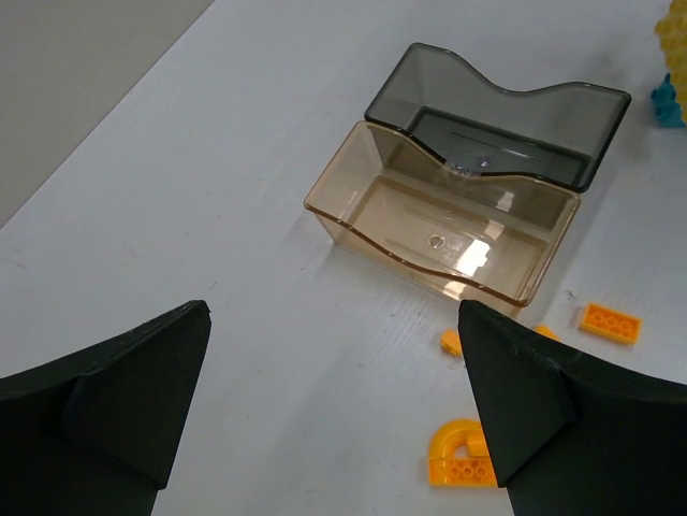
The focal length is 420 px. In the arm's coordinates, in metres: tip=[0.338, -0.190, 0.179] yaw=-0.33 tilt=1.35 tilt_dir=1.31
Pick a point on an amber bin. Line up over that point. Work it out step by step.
Amber bin: at (470, 237)
Going straight down, the gripper lands at: (400, 386)
Gap right in the image ≈ 0.060 m
Gap up in the image ≈ 0.107 m
Image right, in the arm's axes = (cos(yaw), sin(yaw)) = (cos(-0.33), sin(-0.33)) = (0.946, -0.324)
Image up, in the arm's axes = (-sin(yaw), cos(yaw)) = (0.324, 0.946)
Move = gap right · image right + gap up · image up = 0.060 · (0.946, -0.324) + 0.107 · (0.324, 0.946) = (0.091, 0.082) m
New position = tip + move = (0.338, -0.190) + (0.091, 0.082) = (0.429, -0.108) m
Length of the move = √(0.091² + 0.082²) = 0.122 m
Lined up already (within 0.02 m)? 0.122 ≥ 0.02, so no
